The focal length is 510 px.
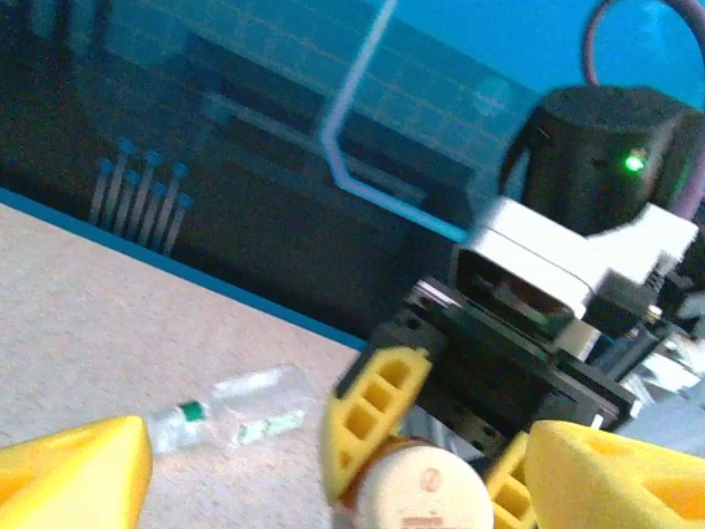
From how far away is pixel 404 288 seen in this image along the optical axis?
725 millimetres

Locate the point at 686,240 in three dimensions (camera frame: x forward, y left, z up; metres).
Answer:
(0.165, -0.107, 0.008)

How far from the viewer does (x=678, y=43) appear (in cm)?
54.9

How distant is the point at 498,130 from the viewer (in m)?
0.60

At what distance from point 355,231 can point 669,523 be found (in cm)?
62.7

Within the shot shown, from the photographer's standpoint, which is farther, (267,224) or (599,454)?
(267,224)

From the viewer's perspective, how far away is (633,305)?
15.4 centimetres

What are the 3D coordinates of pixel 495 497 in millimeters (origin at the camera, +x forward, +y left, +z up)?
(179, -50, -82)

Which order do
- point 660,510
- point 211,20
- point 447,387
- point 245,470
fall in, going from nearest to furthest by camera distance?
1. point 660,510
2. point 447,387
3. point 245,470
4. point 211,20

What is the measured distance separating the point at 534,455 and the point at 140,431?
7.1 centimetres

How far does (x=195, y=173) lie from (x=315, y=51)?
0.22 m

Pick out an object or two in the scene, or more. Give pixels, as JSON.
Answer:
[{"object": "clear green-capped bottle", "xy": [239, 409]}]

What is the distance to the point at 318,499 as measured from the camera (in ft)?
1.66

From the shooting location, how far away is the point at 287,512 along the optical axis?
1.567 ft

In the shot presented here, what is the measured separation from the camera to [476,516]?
4.97 inches

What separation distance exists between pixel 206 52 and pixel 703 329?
1.769 feet

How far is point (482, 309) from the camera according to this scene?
0.22m

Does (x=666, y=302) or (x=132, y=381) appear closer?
(x=666, y=302)
